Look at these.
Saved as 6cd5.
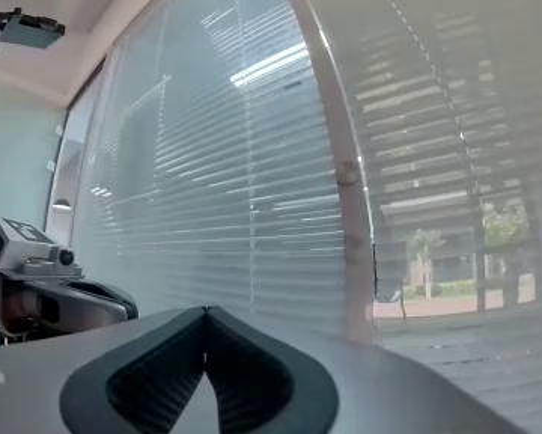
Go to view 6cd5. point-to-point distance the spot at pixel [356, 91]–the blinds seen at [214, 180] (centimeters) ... 29.6
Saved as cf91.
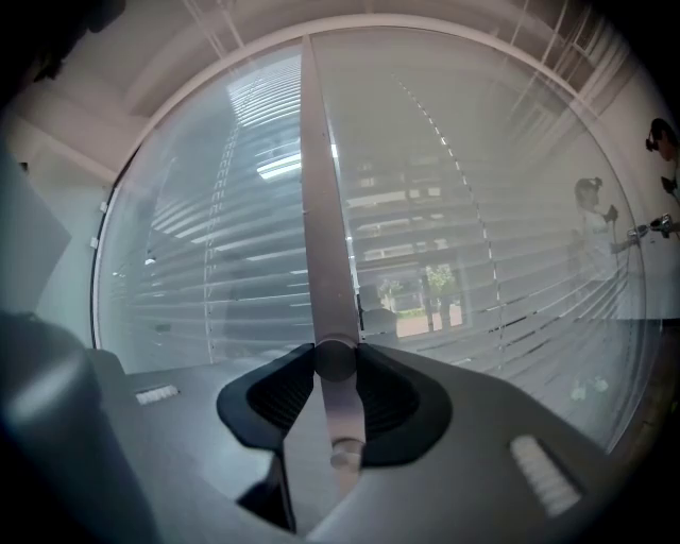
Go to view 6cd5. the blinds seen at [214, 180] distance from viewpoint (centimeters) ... 44.3
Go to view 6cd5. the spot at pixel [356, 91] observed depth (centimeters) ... 30.8
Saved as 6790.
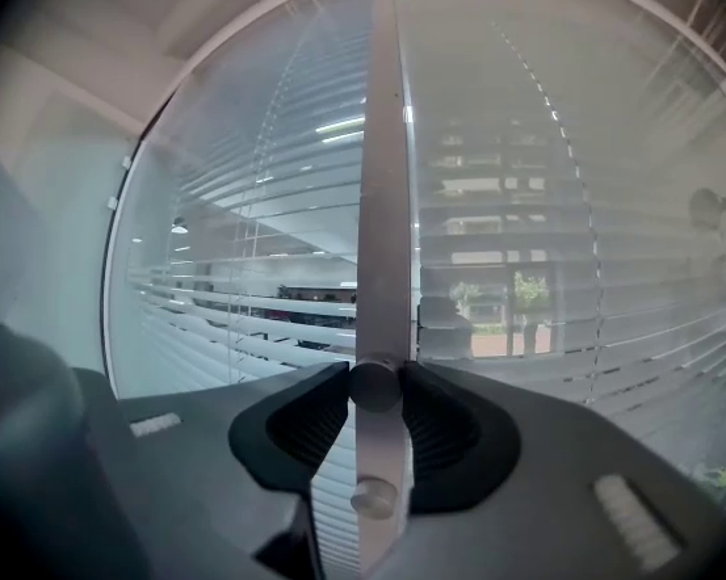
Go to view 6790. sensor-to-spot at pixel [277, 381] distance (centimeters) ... 7.1
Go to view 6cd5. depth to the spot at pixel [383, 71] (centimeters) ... 29.3
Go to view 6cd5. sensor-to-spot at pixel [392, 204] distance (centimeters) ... 27.2
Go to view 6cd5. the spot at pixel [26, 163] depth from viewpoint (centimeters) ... 98.8
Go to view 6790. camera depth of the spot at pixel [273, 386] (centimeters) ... 6.6
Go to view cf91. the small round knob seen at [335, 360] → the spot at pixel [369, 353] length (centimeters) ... 2.6
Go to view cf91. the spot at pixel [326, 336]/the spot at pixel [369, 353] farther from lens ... spot at pixel [326, 336]
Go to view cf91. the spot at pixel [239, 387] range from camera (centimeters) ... 4.7
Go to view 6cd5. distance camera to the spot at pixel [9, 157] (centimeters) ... 87.9
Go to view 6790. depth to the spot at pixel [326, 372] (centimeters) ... 8.9
